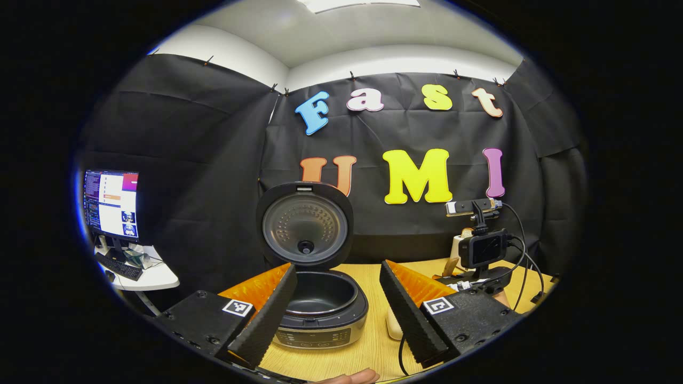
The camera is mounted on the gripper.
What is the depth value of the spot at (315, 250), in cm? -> 37.9 centimeters
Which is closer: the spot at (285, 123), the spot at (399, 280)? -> The spot at (399, 280)
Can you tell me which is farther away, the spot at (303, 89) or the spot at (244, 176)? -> The spot at (303, 89)
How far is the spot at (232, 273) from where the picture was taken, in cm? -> 70.7 centimeters
